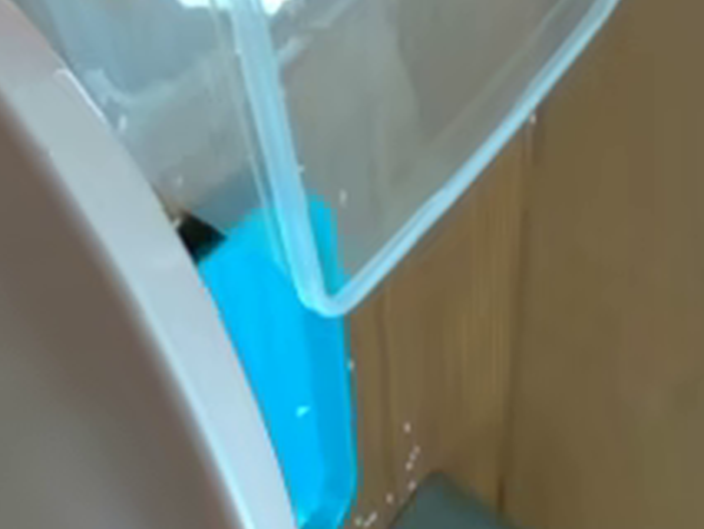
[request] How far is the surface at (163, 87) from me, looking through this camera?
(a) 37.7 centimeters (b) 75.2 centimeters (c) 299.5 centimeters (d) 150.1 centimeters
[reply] a
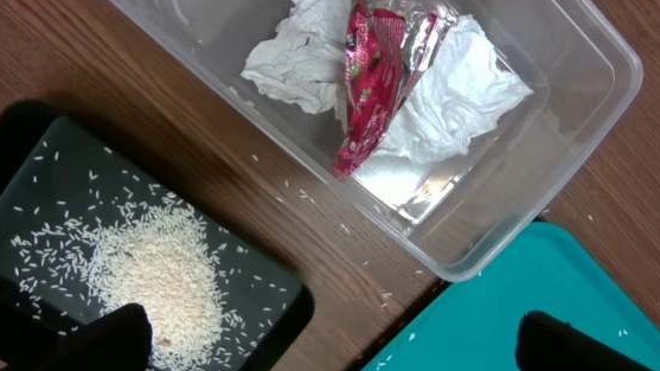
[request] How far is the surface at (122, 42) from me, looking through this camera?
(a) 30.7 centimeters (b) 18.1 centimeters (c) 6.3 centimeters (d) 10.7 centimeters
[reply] a
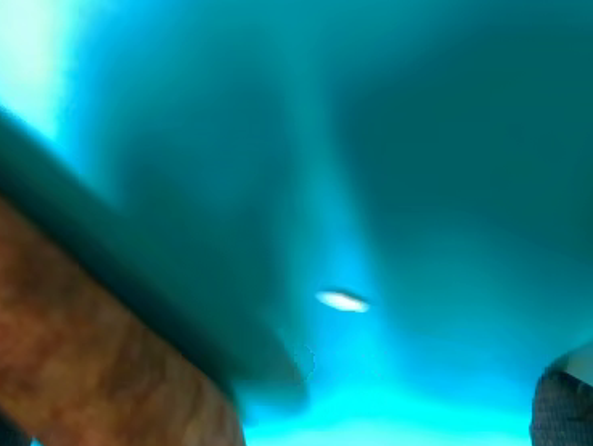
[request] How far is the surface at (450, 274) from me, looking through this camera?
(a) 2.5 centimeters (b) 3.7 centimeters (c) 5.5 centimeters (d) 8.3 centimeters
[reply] d
